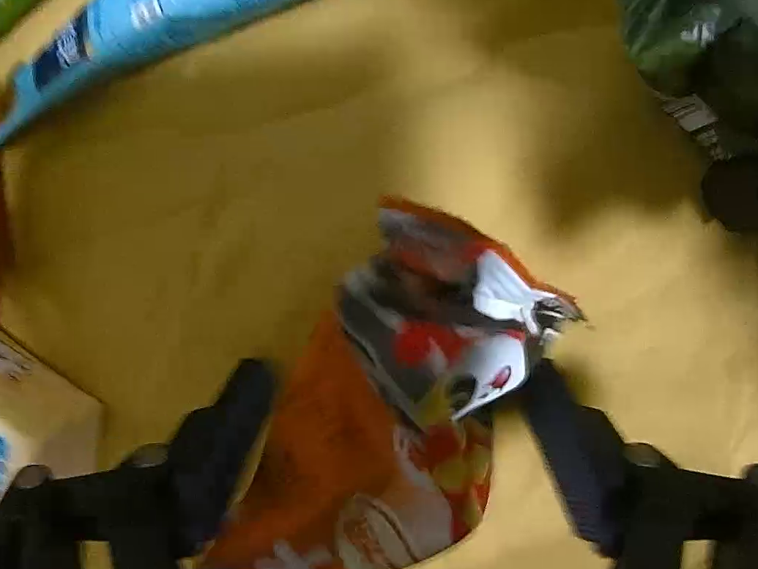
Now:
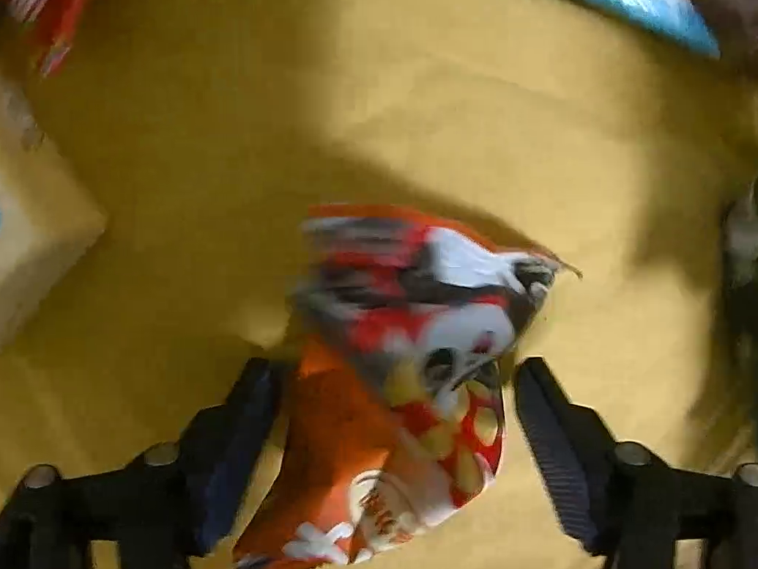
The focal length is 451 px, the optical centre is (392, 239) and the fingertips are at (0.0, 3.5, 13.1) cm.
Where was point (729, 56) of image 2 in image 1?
out of view
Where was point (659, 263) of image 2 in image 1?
[592, 204]
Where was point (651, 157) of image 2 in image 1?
[519, 74]
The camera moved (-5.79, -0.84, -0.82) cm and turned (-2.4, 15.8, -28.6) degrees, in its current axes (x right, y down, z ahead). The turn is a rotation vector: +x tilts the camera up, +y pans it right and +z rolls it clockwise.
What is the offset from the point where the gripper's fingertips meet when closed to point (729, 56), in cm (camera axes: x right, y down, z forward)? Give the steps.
Match in image 1: out of view, so can't triangulate
Depth by eye ≈ 11.4 cm
Right of the camera ≈ 11.7 cm
Down from the camera ≈ -6.4 cm
From the fingertips = (right, down, depth) − fingertips = (11.7, -6.4, 11.4) − (0.0, 3.5, 13.1) = (11.7, -9.9, -1.7) cm
Between the fingers? no
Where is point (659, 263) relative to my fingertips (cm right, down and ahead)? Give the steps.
Match in image 1: (592, 204)
Lens distortion: too large to triangulate
Depth by eye ≈ 12.2 cm
Right of the camera ≈ 8.3 cm
Down from the camera ≈ 0.7 cm
From the fingertips = (right, down, depth) − fingertips = (8.3, 0.7, 12.2) − (0.0, 3.5, 13.1) = (8.3, -2.8, -0.9) cm
Between the fingers? no
